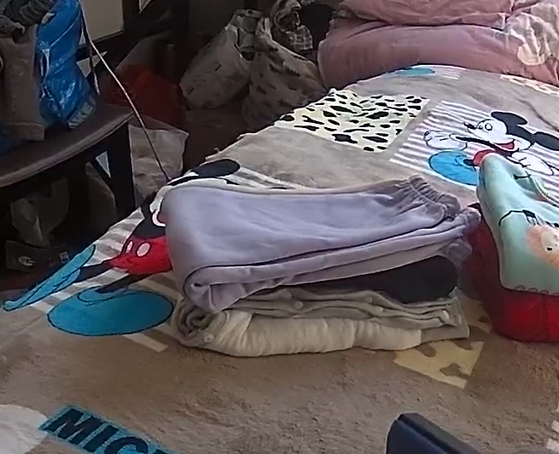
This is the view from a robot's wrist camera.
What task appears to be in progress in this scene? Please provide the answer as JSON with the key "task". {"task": "folding and stacking clothes on a bed"}
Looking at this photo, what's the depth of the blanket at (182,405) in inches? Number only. 18.0
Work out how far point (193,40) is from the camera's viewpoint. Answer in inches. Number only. 83.9
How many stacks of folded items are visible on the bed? There are two stacks of folded items on the bed.
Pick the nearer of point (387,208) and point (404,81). point (387,208)
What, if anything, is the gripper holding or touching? Nothing visible.
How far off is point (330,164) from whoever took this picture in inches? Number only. 33.8
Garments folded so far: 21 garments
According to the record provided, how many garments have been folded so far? 21 garments
